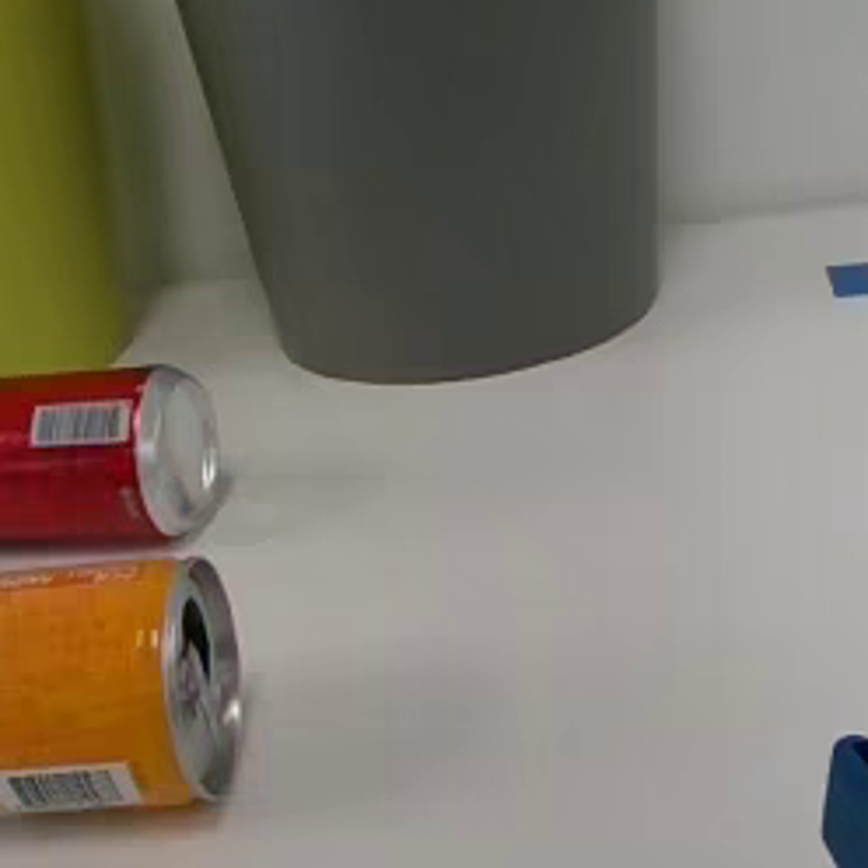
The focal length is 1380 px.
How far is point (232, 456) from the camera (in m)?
0.476
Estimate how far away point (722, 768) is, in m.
0.281
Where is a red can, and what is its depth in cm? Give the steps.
Location: (103, 456)
Endpoints: (36, 379), (36, 544)
Apparent size = 544 − 379 = 165 px
True size ≈ 5.0 cm
Depth = focal length × true size / apparent size = 1380 × 5.0 / 165 = 41.8 cm
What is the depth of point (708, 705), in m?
0.302
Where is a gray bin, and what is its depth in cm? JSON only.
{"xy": [418, 8], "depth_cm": 44.8}
